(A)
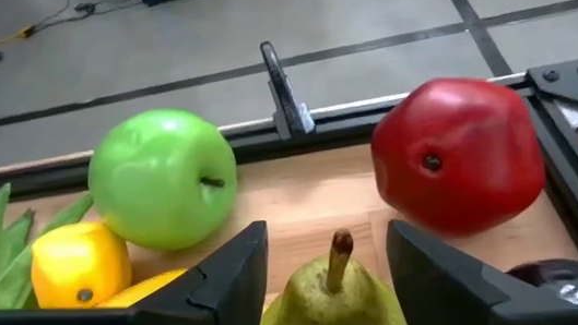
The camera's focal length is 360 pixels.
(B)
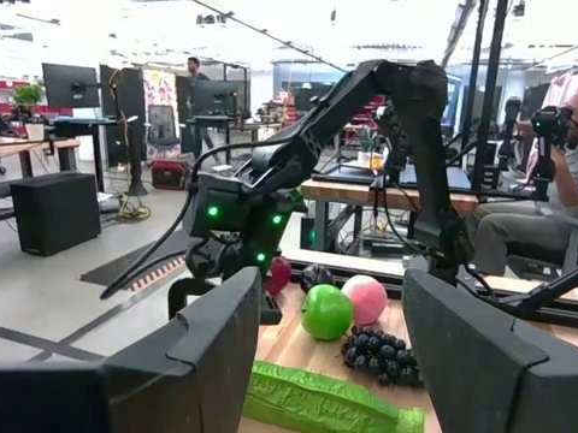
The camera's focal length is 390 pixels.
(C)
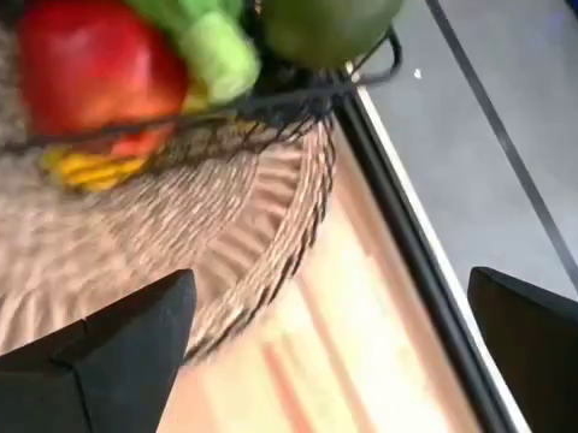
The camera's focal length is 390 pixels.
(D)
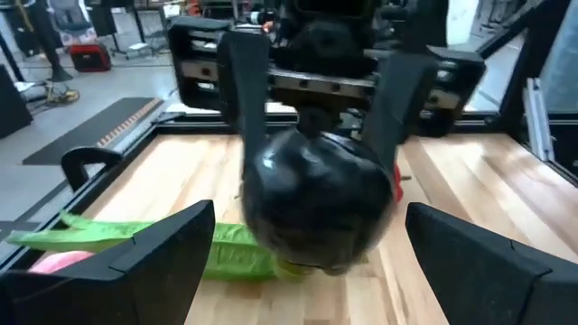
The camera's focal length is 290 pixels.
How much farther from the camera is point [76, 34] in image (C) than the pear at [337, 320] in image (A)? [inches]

2.4 inches

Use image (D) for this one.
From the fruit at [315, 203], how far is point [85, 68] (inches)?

about 203.5 inches

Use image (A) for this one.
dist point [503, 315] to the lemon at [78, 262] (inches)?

about 7.4 inches

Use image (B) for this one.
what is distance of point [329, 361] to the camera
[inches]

about 21.2 inches

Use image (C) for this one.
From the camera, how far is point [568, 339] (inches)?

about 2.8 inches

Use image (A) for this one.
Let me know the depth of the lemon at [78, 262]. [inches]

about 7.0 inches

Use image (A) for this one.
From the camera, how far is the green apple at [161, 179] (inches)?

about 7.0 inches

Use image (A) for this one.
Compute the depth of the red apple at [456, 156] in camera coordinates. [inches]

about 5.9 inches

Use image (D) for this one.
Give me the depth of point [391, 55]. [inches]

about 6.6 inches

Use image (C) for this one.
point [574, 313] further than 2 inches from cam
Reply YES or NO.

YES

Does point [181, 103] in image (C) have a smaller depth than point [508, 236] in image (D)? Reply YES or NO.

YES

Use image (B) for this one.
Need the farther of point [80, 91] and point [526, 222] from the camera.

point [80, 91]

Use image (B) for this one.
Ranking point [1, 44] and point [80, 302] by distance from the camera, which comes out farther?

point [1, 44]

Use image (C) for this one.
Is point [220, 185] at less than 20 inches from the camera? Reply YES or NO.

YES

